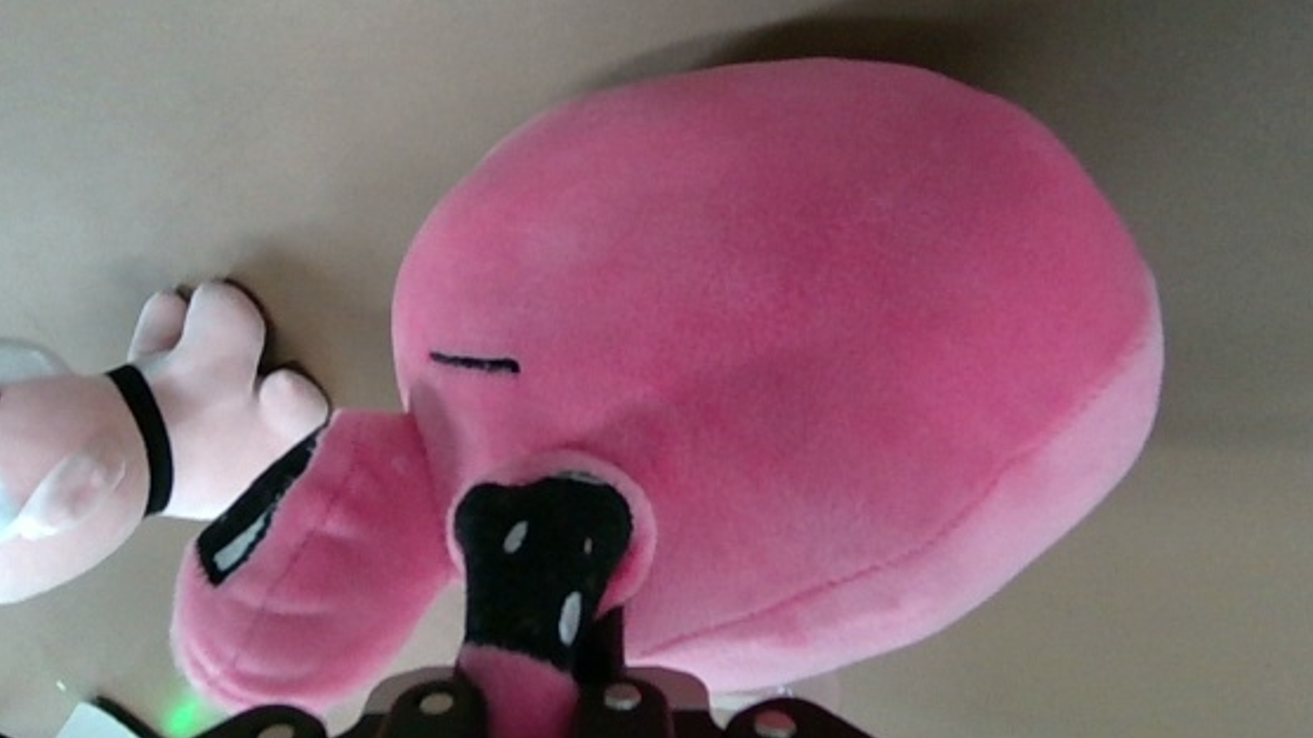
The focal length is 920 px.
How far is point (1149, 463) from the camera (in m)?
0.283
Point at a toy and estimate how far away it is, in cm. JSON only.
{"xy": [819, 312], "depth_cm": 16.2}
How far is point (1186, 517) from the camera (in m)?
0.287
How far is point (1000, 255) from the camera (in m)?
0.167
